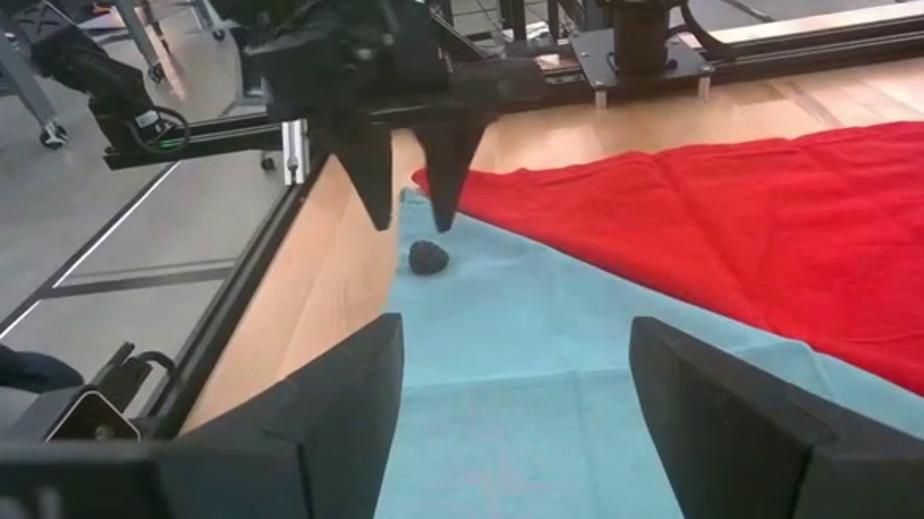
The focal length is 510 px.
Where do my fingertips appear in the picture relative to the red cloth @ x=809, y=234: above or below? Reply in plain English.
The fingertips appear below the red cloth @ x=809, y=234 in the picture.
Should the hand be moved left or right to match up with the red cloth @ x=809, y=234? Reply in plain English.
The answer is right.
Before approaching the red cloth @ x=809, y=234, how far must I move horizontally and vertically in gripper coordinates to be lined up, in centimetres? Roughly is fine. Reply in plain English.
Move 20 cm to the right and 5 cm down.
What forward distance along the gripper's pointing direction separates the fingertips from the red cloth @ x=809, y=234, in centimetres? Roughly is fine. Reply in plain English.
Approx. 22 cm.
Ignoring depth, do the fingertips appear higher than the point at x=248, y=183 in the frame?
No.
